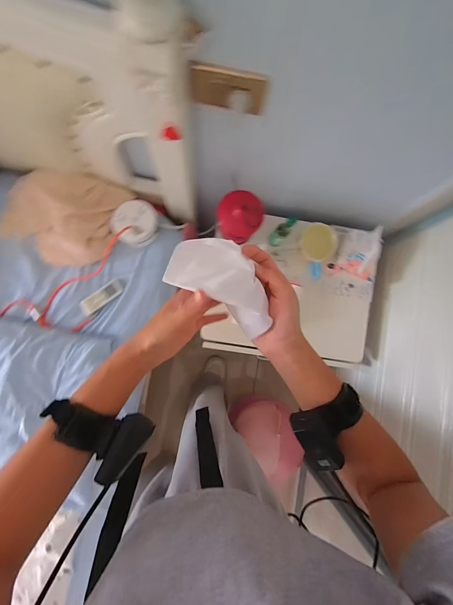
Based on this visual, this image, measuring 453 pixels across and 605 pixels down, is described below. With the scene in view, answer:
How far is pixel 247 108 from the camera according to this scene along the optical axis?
1.630 feet

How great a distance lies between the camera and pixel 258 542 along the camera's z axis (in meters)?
0.221

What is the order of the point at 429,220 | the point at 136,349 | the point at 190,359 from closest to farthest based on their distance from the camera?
the point at 136,349
the point at 429,220
the point at 190,359

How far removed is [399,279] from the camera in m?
0.834

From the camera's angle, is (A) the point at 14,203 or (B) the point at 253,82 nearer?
(B) the point at 253,82

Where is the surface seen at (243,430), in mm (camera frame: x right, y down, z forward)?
(54, 409, 948)

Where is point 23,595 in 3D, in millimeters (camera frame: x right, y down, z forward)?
(-496, 717, 727)

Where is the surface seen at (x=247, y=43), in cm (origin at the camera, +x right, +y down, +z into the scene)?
(4.4, -53.0, 60.8)

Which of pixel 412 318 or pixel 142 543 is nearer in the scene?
pixel 142 543

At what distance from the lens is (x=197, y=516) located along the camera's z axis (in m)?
0.269

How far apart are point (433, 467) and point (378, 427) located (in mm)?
414

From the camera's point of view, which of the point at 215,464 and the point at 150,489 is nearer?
the point at 215,464

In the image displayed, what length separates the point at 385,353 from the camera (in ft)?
2.835

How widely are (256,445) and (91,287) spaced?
68.5 cm

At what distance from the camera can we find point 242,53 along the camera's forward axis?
61.8 cm

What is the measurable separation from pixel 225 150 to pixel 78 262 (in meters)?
0.481

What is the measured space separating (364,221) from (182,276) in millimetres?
632

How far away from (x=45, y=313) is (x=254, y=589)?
83.2 centimetres

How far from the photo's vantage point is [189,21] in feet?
1.193

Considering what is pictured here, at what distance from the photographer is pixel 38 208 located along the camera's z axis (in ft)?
2.360

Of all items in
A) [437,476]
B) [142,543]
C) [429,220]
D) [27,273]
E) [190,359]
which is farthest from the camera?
[190,359]

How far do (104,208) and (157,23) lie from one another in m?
0.506

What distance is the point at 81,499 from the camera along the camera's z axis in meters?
0.767
